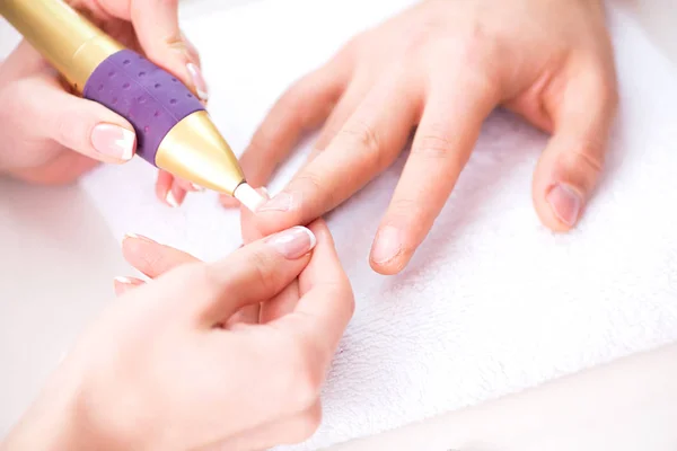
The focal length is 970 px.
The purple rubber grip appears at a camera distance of 0.350m.
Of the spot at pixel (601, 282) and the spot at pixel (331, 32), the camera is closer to the spot at pixel (601, 282).
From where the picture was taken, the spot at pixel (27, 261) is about 0.397m away.
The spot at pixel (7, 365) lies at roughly 0.365m from the camera.
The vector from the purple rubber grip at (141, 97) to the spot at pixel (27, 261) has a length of 0.095m.
